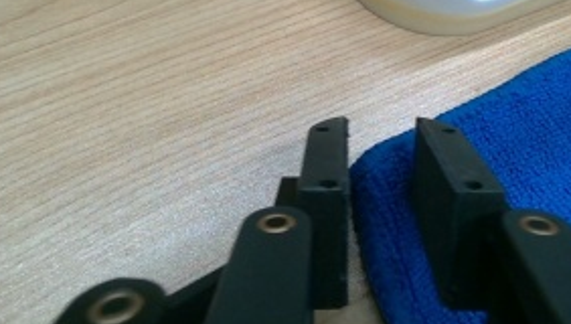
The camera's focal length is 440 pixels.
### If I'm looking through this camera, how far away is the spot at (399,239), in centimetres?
9.0 cm.

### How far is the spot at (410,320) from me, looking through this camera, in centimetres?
8.3 cm.

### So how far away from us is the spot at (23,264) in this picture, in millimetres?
107 mm.

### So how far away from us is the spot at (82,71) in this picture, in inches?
5.1 in.

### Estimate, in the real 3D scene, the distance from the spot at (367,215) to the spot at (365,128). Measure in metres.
0.036 m.

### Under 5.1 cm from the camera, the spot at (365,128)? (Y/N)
N.

